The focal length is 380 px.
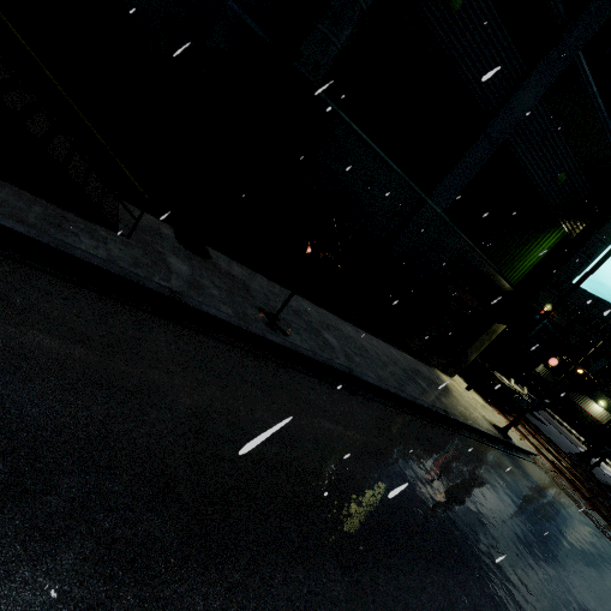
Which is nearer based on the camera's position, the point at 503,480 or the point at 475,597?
the point at 475,597

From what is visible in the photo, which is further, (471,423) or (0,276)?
(471,423)

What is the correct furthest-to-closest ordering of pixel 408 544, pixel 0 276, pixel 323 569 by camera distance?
pixel 408 544
pixel 0 276
pixel 323 569

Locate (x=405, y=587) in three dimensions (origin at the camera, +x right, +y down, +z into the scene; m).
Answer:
(1.29, 3.72, 4.98)

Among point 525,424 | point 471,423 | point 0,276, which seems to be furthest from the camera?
point 525,424

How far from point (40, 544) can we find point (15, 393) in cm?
154

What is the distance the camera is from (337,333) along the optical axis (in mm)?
12422

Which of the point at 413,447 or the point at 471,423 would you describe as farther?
the point at 471,423

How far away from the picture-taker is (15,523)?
2.68 m

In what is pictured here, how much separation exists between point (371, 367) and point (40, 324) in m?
8.97

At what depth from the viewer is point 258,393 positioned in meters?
6.62

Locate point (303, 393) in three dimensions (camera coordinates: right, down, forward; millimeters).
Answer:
(-71, 1818, 7775)

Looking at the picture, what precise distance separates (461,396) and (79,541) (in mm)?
16857

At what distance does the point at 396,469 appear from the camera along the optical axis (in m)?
7.68

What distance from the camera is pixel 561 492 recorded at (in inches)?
614

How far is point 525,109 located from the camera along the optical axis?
41.9 ft

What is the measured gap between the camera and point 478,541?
292 inches

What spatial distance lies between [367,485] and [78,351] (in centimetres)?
498

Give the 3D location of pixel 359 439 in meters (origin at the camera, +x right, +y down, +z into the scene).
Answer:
(1.06, 2.73, 7.70)

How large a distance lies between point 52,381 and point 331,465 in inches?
170

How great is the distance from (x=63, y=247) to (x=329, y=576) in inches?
231

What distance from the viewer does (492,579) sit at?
21.8 feet

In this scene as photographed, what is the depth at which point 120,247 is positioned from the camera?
7139 mm
